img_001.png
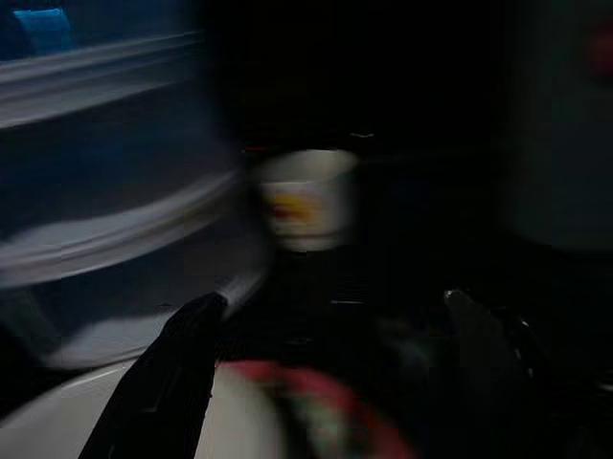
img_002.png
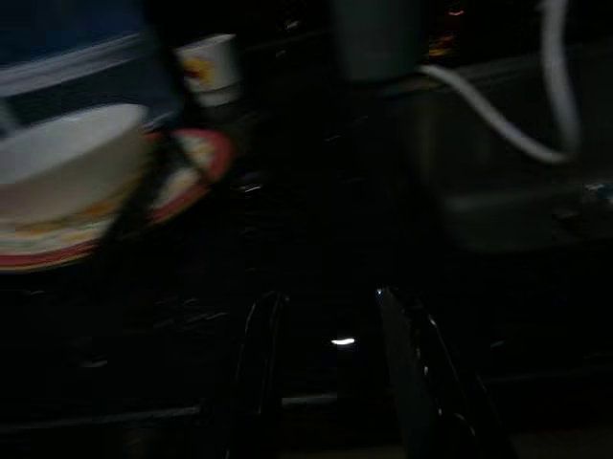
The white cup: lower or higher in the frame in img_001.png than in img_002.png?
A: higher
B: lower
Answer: B
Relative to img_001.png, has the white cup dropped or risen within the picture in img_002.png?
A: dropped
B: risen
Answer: B
